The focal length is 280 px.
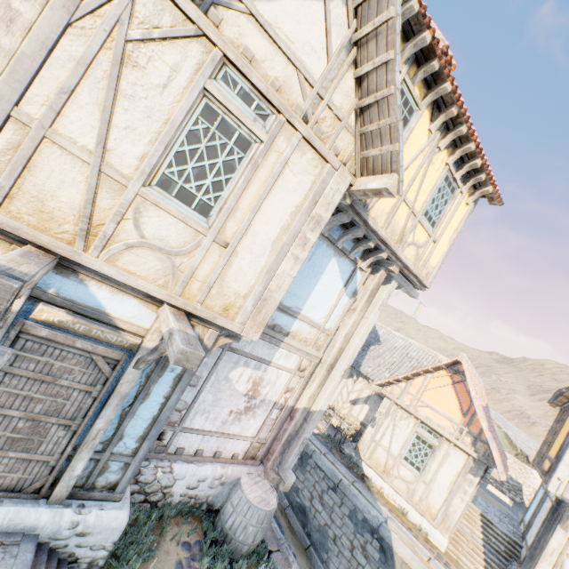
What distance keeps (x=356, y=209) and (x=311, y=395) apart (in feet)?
14.7

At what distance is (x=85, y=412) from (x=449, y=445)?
12265 mm

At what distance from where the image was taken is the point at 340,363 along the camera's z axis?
24.4 ft

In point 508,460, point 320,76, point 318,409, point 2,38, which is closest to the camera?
point 2,38

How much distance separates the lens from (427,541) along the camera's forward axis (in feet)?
32.5

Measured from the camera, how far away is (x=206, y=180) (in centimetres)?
354

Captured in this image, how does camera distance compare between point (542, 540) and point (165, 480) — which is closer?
point (165, 480)

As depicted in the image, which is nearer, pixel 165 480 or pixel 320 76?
pixel 320 76

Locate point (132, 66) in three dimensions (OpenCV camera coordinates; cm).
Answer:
(-157, -226, 295)

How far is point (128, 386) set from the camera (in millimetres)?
3754

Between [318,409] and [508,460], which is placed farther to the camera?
[508,460]

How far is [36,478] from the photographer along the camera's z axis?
3582 mm

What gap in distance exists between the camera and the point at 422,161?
6109 millimetres

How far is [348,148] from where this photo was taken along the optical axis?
4629 mm

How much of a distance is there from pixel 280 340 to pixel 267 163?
3.66 meters

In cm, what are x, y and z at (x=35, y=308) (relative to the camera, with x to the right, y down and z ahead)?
(-281, 27, 321)

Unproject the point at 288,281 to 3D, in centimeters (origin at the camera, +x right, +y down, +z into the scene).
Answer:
(6, -5, 445)

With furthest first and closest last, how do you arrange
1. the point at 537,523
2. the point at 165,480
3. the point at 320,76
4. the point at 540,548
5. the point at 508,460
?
1. the point at 508,460
2. the point at 537,523
3. the point at 540,548
4. the point at 165,480
5. the point at 320,76

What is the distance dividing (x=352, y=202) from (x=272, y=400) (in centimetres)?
469

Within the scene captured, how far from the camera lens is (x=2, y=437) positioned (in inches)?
130

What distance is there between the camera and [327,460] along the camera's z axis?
1135 centimetres

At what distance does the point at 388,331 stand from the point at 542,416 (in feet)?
287

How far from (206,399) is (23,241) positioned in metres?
4.00
